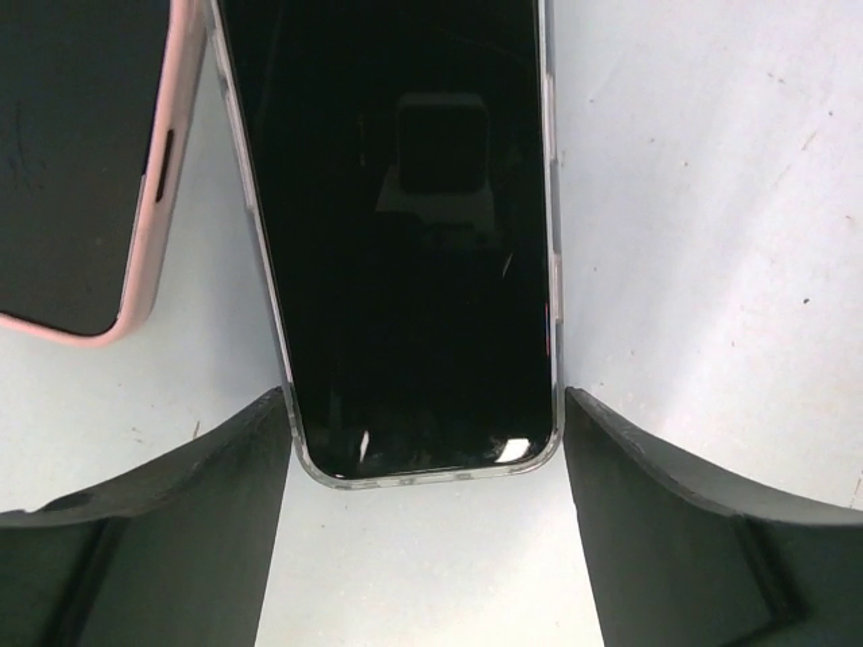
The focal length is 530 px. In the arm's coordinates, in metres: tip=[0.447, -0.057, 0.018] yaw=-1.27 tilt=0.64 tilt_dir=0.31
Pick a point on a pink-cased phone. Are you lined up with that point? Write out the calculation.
Pink-cased phone: pixel (186, 34)
Spot straight below the gripper: (429, 390)
Gap right in the image ≈ -0.055 m
Gap up in the image ≈ 0.090 m
Image right, in the arm's axes = (cos(yaw), sin(yaw)) = (cos(-1.27), sin(-1.27)) = (0.296, -0.955)
Image up, in the arm's axes = (-sin(yaw), cos(yaw)) = (0.955, 0.296)
Move = gap right × image right + gap up × image up = -0.055 × (0.296, -0.955) + 0.090 × (0.955, 0.296) = (0.070, 0.079) m
New position = tip + move = (0.447, -0.057) + (0.070, 0.079) = (0.517, 0.022) m
Length of the move = √(0.070² + 0.079²) = 0.106 m
Lined up (within 0.02 m)? 0.106 ≥ 0.02, so no
